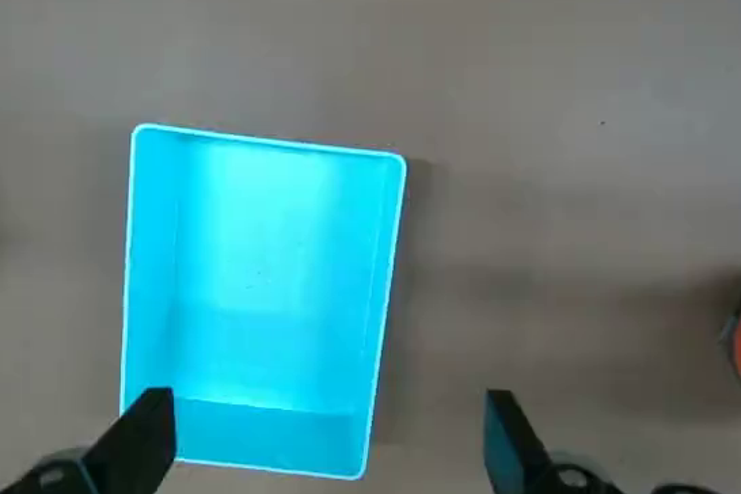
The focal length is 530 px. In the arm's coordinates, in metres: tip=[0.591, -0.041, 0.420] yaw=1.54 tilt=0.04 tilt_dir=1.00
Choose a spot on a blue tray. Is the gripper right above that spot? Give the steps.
Blue tray: at (262, 301)
Going straight down, the gripper lands at: (347, 218)
Gap right in the image ≈ -0.096 m
Gap up in the image ≈ -0.094 m
Image right, in the arm's axes = (cos(yaw), sin(yaw)) = (cos(1.54), sin(1.54)) = (0.031, 1.000)
Image up, in the arm's axes = (-sin(yaw), cos(yaw)) = (-1.000, 0.031)
Move = gap right × image right + gap up × image up = -0.096 × (0.031, 1.000) + (-0.094) × (-1.000, 0.031) = (0.091, -0.099) m
New position = tip + move = (0.591, -0.041) + (0.091, -0.099) = (0.682, -0.140) m
Distance to move = √(0.091² + (-0.099)²) = 0.134 m
Lined up (within 0.02 m)? 0.134 ≥ 0.02, so no
